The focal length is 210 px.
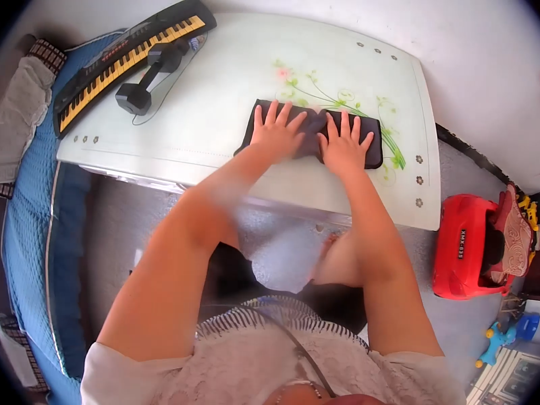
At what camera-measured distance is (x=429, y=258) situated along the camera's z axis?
862 millimetres

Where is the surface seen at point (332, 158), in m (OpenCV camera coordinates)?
(0.135, -0.096, 0.432)

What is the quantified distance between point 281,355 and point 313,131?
1.444 feet

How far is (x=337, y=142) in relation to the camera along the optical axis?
43.3 cm

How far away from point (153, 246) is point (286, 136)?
1.126 ft

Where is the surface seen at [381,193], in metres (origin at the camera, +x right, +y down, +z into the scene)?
(0.274, -0.022, 0.457)

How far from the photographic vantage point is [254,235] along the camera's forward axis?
90.2 cm

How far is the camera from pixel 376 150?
459 millimetres

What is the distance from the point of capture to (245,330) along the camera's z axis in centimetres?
23.3

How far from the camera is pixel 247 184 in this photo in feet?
1.266

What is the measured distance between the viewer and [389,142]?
0.477 metres

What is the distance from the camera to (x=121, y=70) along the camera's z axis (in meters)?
0.458

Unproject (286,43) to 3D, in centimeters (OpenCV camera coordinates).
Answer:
(4.7, -51.3, 52.6)

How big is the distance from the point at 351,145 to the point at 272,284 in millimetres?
692

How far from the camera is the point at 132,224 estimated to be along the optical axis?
93.6 cm
